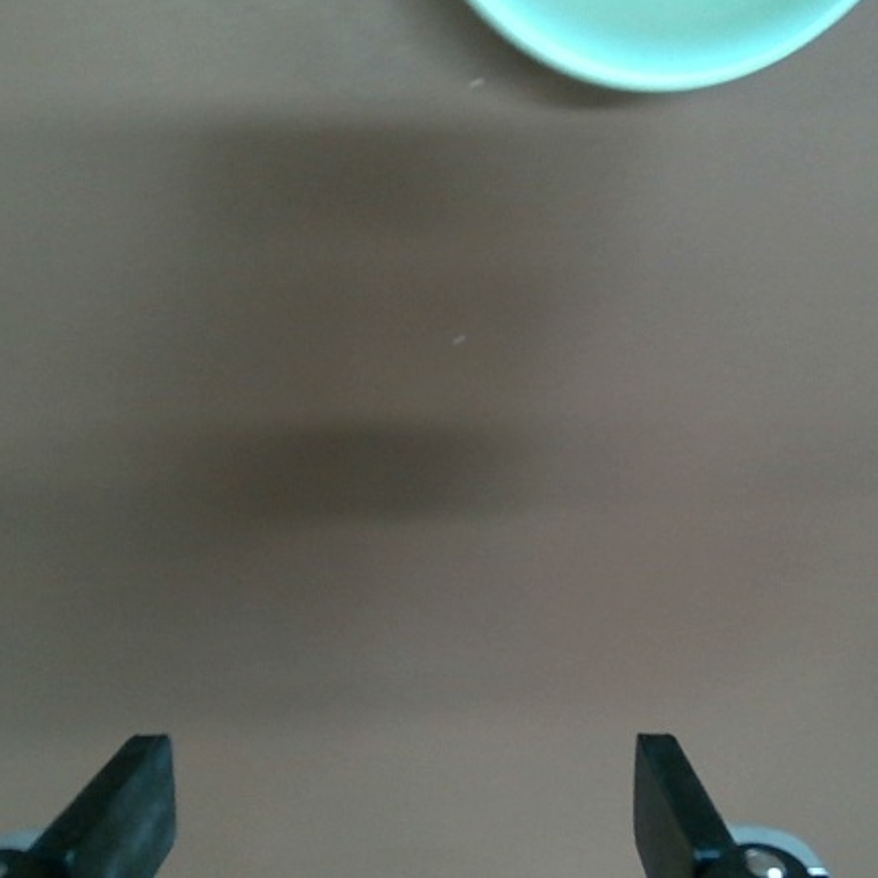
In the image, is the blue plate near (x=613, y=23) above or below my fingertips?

above

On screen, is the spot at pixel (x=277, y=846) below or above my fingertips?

below

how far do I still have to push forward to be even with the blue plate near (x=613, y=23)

7.3 cm

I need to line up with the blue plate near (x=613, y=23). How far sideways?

right 5.5 cm

